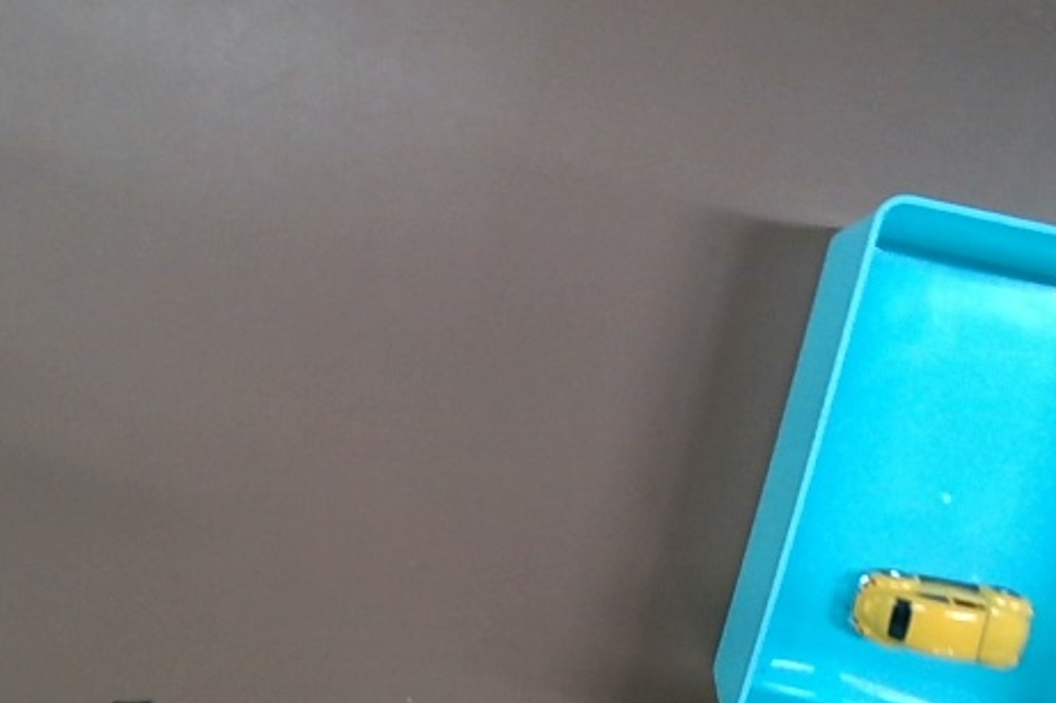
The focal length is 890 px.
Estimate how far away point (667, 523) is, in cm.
56.8
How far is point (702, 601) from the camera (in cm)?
57.3
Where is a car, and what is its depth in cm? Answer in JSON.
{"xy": [942, 619], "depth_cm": 52.6}
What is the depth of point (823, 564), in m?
0.561
